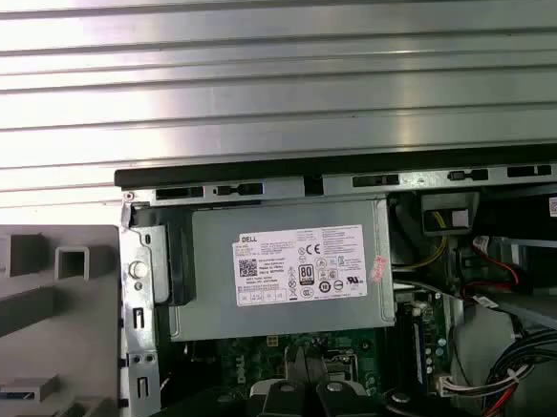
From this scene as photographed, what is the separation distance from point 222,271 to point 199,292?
0.060 ft

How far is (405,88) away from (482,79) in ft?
0.269

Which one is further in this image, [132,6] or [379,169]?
[132,6]

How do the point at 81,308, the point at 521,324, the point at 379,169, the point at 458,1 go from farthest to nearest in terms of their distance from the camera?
the point at 458,1 → the point at 81,308 → the point at 521,324 → the point at 379,169

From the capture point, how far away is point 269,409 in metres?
0.096

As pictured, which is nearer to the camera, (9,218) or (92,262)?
(92,262)

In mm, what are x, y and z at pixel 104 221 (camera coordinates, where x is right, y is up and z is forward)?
(-174, -13, 378)

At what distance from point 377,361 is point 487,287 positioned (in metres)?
0.122

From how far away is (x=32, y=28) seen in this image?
15.24 inches

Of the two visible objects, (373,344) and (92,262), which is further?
(373,344)

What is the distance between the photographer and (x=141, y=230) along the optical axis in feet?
0.688

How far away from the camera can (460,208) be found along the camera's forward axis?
0.229m

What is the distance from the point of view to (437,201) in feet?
0.749

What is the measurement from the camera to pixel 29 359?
0.366 m

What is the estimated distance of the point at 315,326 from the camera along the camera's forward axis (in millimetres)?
222

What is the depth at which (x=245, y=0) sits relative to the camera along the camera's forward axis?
0.390 m

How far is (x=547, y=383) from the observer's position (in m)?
0.379

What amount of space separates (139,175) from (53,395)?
0.958 feet

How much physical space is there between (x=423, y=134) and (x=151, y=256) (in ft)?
0.985

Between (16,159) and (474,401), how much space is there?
1.627 feet

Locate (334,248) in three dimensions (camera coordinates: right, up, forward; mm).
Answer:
(33, -24, 224)

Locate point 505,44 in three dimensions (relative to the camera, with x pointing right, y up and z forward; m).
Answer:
(0.237, 0.171, 0.392)

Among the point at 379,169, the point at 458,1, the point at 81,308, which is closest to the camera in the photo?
the point at 379,169
